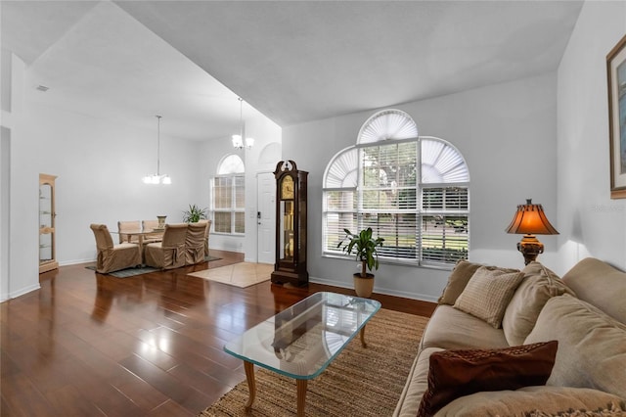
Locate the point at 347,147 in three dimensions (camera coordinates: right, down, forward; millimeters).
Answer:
(548, -965, 4383)

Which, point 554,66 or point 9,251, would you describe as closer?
point 554,66

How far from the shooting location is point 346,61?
316cm

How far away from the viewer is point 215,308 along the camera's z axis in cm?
345

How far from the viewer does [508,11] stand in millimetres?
2309

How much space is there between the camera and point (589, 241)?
2.03 m

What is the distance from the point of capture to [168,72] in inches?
164

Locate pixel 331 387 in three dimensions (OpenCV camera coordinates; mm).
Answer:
(127, 1248, 1940)

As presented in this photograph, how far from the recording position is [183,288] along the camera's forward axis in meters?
4.32

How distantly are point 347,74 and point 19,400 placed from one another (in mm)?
4040

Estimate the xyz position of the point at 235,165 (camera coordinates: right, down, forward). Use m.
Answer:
(-2.21, -1.21, 7.89)

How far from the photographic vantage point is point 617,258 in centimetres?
157

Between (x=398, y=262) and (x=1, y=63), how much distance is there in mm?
5823

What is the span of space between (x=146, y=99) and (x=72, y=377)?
15.6 feet

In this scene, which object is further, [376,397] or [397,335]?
[397,335]

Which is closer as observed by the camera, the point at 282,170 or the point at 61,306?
the point at 61,306

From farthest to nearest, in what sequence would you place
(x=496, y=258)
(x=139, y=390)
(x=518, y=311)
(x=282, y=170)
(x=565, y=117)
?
1. (x=282, y=170)
2. (x=496, y=258)
3. (x=565, y=117)
4. (x=139, y=390)
5. (x=518, y=311)

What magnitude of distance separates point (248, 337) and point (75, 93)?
5.66 metres

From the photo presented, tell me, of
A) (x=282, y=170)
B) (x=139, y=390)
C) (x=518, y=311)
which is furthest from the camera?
(x=282, y=170)

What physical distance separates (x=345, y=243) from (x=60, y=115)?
6.47 m

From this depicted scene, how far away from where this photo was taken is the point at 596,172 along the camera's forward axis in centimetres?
190

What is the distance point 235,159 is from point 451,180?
594cm

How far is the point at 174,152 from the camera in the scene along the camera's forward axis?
26.1ft
